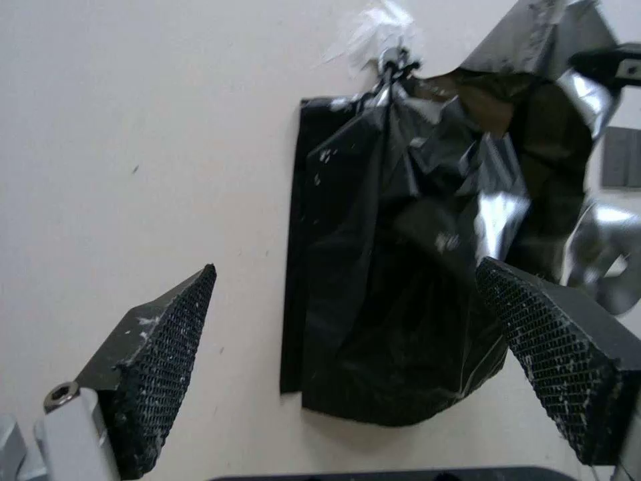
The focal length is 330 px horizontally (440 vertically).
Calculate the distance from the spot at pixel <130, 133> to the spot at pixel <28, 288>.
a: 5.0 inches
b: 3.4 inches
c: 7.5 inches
c: 7.5 inches
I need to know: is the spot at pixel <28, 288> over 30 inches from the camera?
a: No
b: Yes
a: No
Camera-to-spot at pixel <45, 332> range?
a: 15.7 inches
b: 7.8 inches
a: 15.7 inches
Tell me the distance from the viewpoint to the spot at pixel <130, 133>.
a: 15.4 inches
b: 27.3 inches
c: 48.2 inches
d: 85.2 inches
a: 15.4 inches
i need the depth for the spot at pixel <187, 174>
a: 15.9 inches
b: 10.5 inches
a: 15.9 inches
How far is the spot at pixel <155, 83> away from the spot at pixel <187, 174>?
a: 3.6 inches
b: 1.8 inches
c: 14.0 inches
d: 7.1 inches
a: 3.6 inches
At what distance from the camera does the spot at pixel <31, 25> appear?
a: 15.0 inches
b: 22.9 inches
a: 15.0 inches
